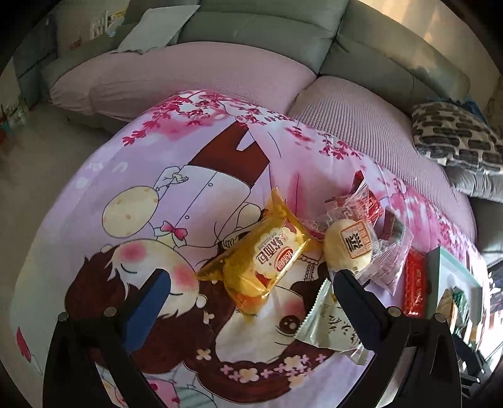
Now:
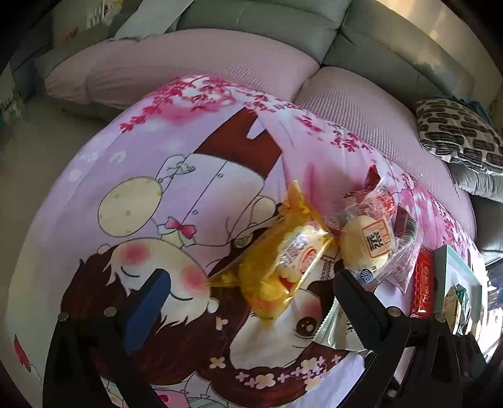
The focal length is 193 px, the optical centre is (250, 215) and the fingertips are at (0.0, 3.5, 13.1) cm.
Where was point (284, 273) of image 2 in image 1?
[261, 270]
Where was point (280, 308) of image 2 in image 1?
[260, 304]
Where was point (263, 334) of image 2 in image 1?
[247, 329]
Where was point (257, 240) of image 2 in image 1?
[239, 241]
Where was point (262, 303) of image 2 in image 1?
[244, 299]
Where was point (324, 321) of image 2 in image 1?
[306, 320]
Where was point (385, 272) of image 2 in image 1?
[369, 273]
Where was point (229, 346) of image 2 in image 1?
[214, 339]
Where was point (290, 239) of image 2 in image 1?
[267, 239]
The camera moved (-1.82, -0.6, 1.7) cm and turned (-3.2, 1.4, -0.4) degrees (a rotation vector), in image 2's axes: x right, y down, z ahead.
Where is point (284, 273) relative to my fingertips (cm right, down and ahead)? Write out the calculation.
In image 1: (261, 270)
Lens distortion: small
With the camera's turn undone = (261, 270) rotated by (3.2, -1.4, 0.4) degrees = (256, 259)
Parallax in x = 256 - 284 = -28 px
Pixels from centre = 256 - 250 = 6 px
Depth = (focal length * move right - pixels from centre * move ahead) / parallax = (193 * (-1.82) - 6 * 1.7) / (-28) = (-351.26 - 10.2) / (-28) = -361.46 / (-28) = 12.9 cm
Right of the camera ~ 2.4 cm
Down from the camera ~ 4.0 cm
From the fingertips = (right, down, depth) - fingertips = (2.4, 4.0, 12.9) - (0.0, 3.5, 13.1) = (2.4, 0.5, -0.2) cm
If I closed now, would that point be between the fingertips? maybe
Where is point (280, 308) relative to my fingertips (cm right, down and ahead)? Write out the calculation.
In image 1: (260, 304)
Lens distortion: too large to triangulate
Estimated depth ~ 13.1 cm
Right of the camera ~ 2.2 cm
Down from the camera ~ 6.9 cm
From the fingertips = (right, down, depth) - fingertips = (2.2, 6.9, 13.1) - (0.0, 3.5, 13.1) = (2.2, 3.4, 0.0) cm
If I closed now, would that point be between the fingertips? no
